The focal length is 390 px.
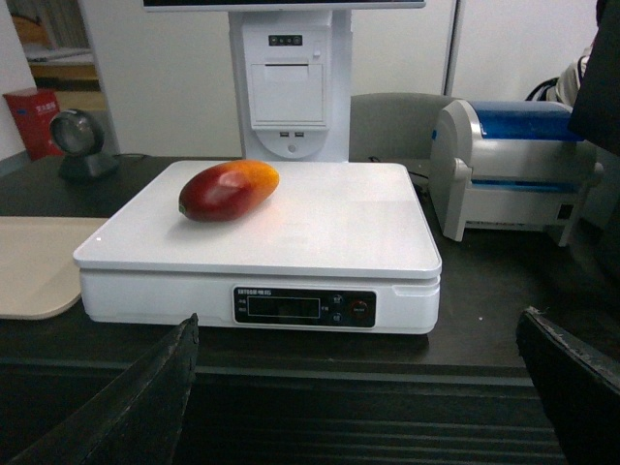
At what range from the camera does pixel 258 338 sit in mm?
396

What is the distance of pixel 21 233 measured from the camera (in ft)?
1.942

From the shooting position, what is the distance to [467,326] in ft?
1.354

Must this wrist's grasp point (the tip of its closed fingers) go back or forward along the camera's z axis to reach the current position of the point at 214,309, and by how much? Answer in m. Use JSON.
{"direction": "forward", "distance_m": 0.275}

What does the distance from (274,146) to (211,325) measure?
361mm

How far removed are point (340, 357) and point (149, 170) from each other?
0.649 meters

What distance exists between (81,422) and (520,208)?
1.849ft

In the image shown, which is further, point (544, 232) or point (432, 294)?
point (544, 232)

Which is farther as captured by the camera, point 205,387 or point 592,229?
point 592,229

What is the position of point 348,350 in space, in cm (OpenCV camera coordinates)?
(3.1, 10.7, 38.4)

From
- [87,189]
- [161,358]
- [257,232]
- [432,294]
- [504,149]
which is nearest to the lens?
[161,358]

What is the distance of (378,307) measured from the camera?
1.201 feet

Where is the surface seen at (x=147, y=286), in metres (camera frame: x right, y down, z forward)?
(-0.162, 0.043, 0.373)

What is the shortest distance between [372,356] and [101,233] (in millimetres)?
306

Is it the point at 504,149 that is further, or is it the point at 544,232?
the point at 544,232

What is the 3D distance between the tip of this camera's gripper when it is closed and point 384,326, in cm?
28.4

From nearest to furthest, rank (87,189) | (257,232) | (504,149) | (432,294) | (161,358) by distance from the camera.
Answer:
(161,358)
(432,294)
(257,232)
(504,149)
(87,189)

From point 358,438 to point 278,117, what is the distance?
0.458 metres

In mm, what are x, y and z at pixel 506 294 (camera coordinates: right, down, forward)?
(224, 63, 461)

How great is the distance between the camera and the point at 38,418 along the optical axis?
0.430 metres

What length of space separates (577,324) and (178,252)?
0.423 metres

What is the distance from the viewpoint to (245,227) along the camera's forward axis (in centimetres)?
42.0

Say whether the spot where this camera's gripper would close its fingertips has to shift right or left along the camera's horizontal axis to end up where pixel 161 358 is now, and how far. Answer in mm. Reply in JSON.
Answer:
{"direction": "left", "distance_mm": 42}

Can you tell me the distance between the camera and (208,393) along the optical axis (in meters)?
0.401

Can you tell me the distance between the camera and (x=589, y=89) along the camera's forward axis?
45.7cm

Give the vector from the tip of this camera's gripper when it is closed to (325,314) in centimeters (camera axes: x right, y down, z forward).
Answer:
(0.0, 4.6, 26.6)

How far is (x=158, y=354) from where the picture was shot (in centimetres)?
8.4
